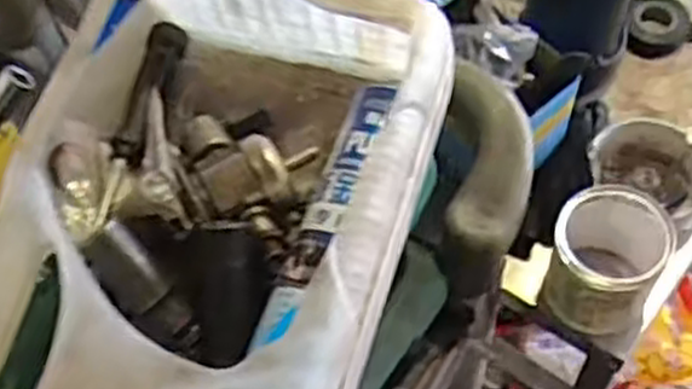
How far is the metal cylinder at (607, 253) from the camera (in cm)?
71.2
